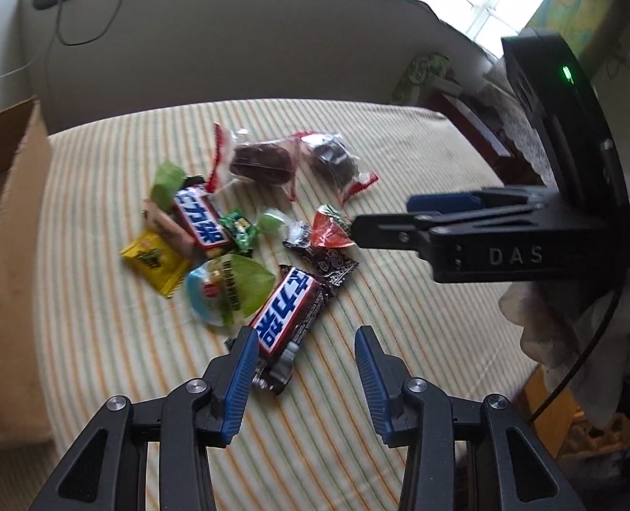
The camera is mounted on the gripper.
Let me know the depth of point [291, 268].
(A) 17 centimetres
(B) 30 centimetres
A
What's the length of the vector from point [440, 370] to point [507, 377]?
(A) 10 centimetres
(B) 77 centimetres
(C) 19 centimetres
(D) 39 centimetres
A
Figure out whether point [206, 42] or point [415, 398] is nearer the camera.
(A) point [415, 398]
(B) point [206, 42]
A
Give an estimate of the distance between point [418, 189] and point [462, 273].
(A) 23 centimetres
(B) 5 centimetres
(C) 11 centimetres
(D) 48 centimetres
A
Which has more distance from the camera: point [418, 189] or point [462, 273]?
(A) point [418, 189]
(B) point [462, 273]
A
